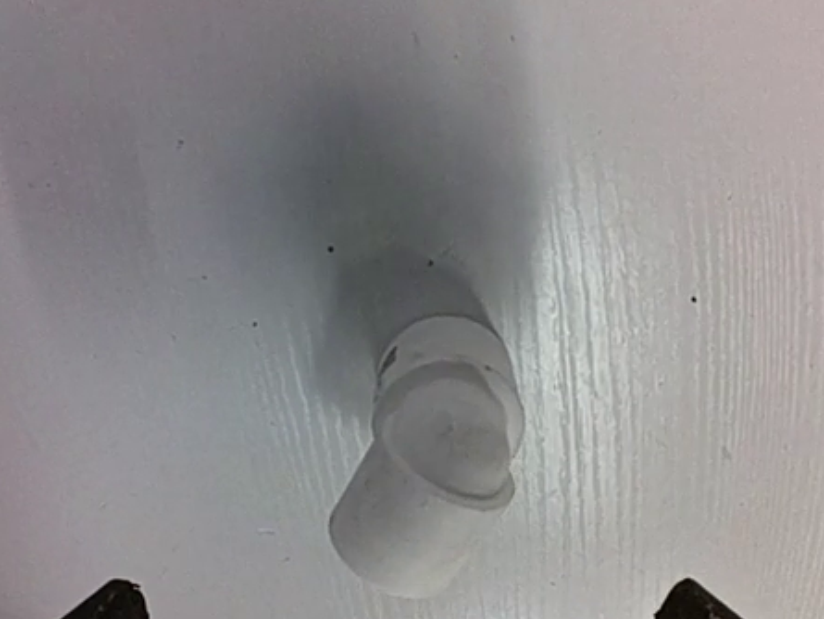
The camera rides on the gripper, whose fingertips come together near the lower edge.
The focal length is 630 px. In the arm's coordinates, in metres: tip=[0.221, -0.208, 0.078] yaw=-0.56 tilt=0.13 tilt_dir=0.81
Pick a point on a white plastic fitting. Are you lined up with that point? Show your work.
White plastic fitting: pixel (430, 486)
Where the gripper would land: (406, 502)
Gap right in the picture ≈ 0.005 m
Gap up in the picture ≈ 0.003 m
Picture right, in the arm's axes = (cos(yaw), sin(yaw)) = (cos(-0.56), sin(-0.56)) = (0.847, -0.531)
Picture up, in the arm's axes = (-sin(yaw), cos(yaw)) = (0.531, 0.847)
Move = gap right × picture right + gap up × picture up = 0.005 × (0.847, -0.531) + 0.003 × (0.531, 0.847) = (0.006, 0.000) m
Target = tip + move = (0.221, -0.208) + (0.006, 0.000) = (0.227, -0.208) m
Distance to move = √(0.006² + 0.000²) = 0.006 m
Lined up (within 0.02 m)? 0.006 < 0.02, so yes
